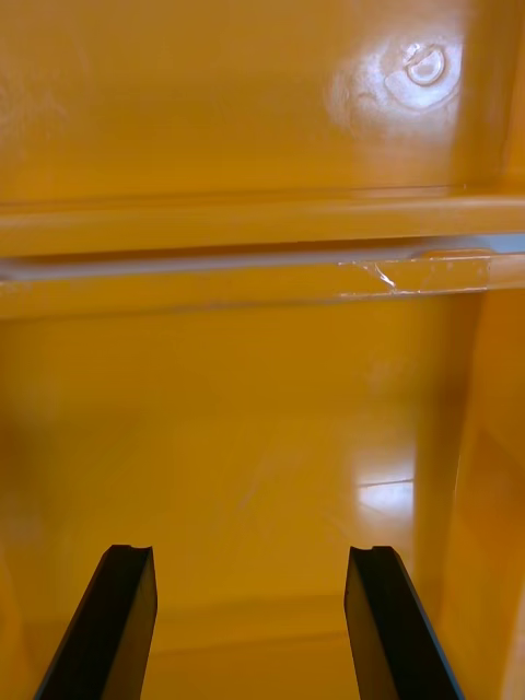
From the viewpoint of this photo, the bare bin floor located at (242, 438) is 10.4 inches away.
In this photo, of point (310, 397) and point (45, 129), the one closer to the camera is point (45, 129).
Point (327, 383) appears at a camera distance of 10.1 inches.
distance from the bare bin floor located at (242, 438) to point (172, 574) is roughly 4.5 inches
The range from the camera to point (178, 100) is 7.9 inches.
As the crow flies, point (327, 383) to point (310, 397) is 0.5 inches.
Straight-line distance, point (265, 482) to point (273, 35): 9.6 inches.
